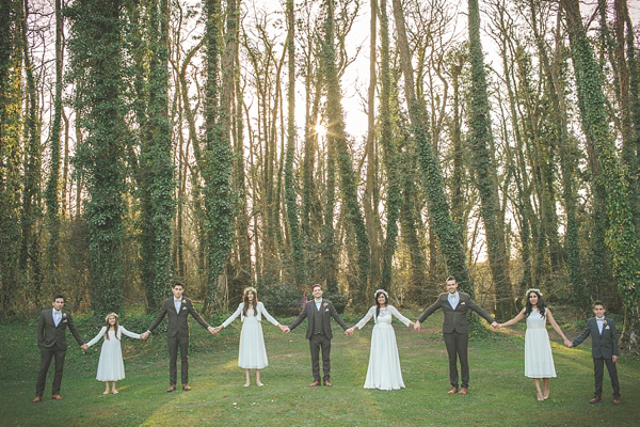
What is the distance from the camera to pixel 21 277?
19.9 m

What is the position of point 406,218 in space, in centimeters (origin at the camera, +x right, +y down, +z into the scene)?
(459, 25, 2481)

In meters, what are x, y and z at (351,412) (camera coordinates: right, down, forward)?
(0.51, 3.23, 7.62)

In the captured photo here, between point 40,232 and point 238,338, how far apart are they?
1187 cm

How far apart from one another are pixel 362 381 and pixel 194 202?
1703 cm

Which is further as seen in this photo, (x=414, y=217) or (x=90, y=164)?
(x=414, y=217)

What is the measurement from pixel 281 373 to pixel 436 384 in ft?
12.4

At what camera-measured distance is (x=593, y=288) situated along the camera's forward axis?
19531 mm

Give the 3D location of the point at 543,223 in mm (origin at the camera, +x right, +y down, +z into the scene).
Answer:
(12408, 563, 26094)

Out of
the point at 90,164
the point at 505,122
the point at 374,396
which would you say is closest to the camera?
the point at 374,396

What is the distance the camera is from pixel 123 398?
9250 mm

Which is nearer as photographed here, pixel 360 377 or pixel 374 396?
pixel 374 396

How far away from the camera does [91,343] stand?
1013cm

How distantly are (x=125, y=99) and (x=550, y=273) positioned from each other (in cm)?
2166

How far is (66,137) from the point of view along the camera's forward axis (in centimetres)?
3064

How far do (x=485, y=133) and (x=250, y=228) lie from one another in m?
14.9

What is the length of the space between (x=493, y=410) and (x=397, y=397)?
168 cm

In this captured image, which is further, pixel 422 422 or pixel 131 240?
pixel 131 240

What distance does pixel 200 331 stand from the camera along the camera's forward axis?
1739 centimetres

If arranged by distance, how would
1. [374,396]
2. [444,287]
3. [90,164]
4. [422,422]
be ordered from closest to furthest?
[422,422], [374,396], [90,164], [444,287]

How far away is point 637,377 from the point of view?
10.2 meters

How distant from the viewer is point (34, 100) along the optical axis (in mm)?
23391

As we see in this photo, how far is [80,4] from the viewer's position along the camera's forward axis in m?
17.1
